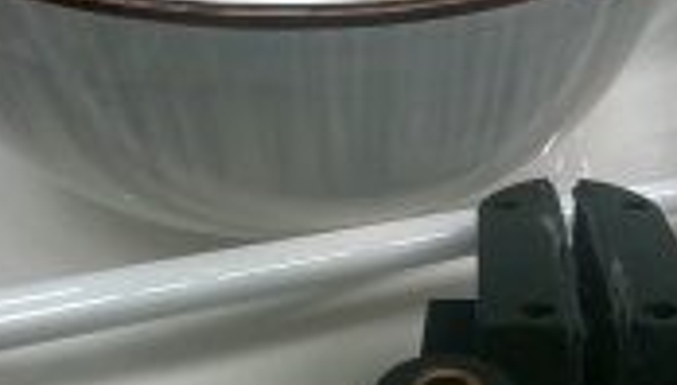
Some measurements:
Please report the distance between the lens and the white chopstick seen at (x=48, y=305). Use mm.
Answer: 84 millimetres.
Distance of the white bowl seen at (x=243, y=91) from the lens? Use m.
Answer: The camera is 0.086 metres from the white bowl seen at (x=243, y=91).
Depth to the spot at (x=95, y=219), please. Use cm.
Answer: The depth is 15.4 centimetres.
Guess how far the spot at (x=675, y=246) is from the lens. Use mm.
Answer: Its depth is about 83 millimetres.
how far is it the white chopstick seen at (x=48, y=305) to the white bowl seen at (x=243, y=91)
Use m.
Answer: Estimated: 0.027 metres.
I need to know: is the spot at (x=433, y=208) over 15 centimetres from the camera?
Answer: No
